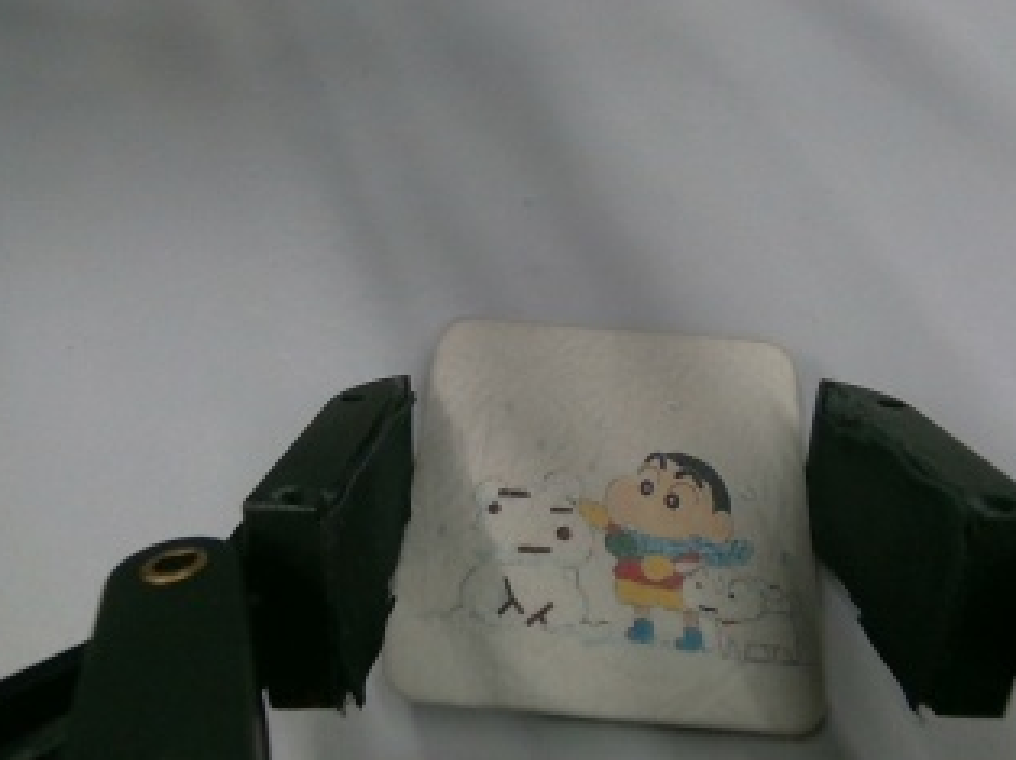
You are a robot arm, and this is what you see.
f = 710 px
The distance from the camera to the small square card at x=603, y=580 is 8.0 cm.
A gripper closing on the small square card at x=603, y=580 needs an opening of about 4.7 cm.
